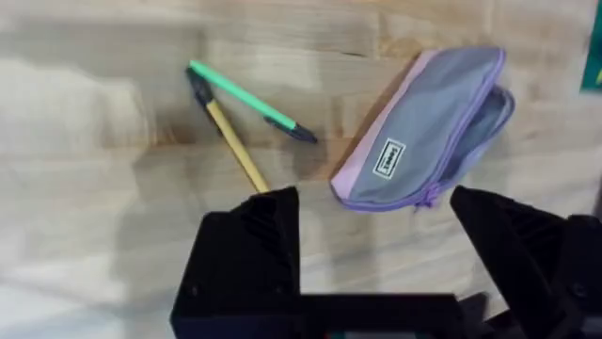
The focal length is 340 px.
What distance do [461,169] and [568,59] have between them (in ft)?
1.44

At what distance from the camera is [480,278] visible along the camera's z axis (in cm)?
60.7

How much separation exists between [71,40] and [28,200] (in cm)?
12.3

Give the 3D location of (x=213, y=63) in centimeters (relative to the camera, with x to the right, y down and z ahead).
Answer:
(-7.5, -9.7, 30.3)

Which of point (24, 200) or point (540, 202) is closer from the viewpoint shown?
point (24, 200)

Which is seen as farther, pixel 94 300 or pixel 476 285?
pixel 476 285

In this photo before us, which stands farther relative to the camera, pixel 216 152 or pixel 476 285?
pixel 476 285

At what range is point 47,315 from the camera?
0.28 metres

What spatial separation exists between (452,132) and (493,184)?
0.28 metres

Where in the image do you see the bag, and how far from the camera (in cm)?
(422,132), 35.8 cm

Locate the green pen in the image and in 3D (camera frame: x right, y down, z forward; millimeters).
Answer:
(240, 94), at (-53, -71, 312)

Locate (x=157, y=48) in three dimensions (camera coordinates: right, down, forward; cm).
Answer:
(-11.5, -10.1, 27.9)

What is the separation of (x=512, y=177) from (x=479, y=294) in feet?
0.71

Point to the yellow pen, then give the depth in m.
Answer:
(235, 146), 0.323 m

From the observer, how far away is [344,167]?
1.253 ft

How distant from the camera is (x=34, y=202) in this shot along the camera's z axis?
0.849 ft

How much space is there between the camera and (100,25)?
10.13 inches

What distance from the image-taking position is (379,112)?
0.41 meters

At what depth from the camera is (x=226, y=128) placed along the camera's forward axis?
0.31 meters

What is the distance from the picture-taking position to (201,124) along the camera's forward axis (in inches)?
12.14
